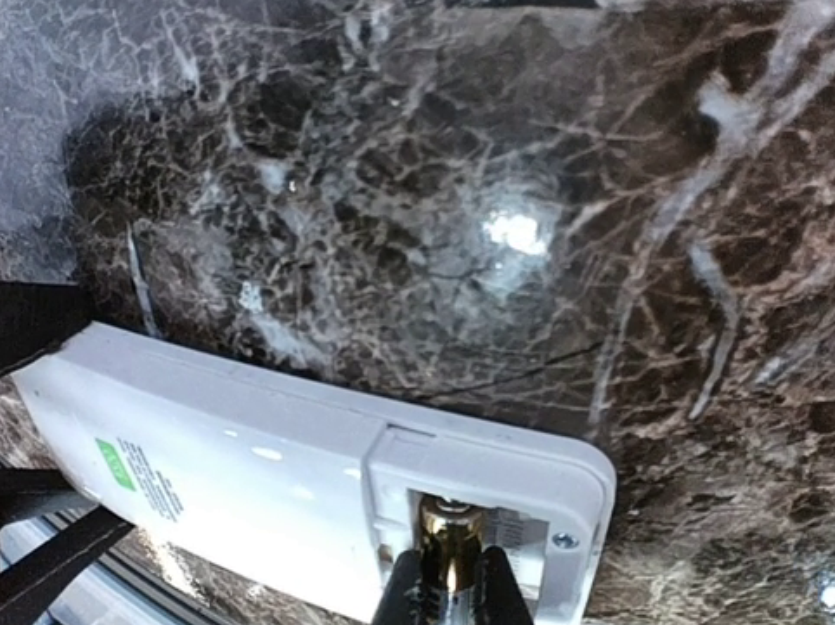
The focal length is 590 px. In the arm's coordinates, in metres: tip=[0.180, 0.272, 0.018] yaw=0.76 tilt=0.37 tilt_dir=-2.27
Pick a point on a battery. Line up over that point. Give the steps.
Battery: pixel (451, 521)
Going straight down, the gripper lands at: (450, 572)
Gap right in the image ≈ 0.001 m
Gap up in the image ≈ 0.017 m
Image right, in the arm's axes = (cos(yaw), sin(yaw)) = (cos(0.76), sin(0.76)) = (0.725, 0.689)
Image up, in the arm's axes = (-sin(yaw), cos(yaw)) = (-0.689, 0.725)
Move = gap right * image right + gap up * image up = 0.001 * (0.725, 0.689) + 0.017 * (-0.689, 0.725) = (-0.011, 0.013) m
Goal = tip + move = (0.180, 0.272) + (-0.011, 0.013) = (0.169, 0.285) m
Distance to move = sqrt((-0.011)^2 + 0.013^2) = 0.017 m
Lined up already (within 0.02 m)? 0.017 < 0.02, so yes
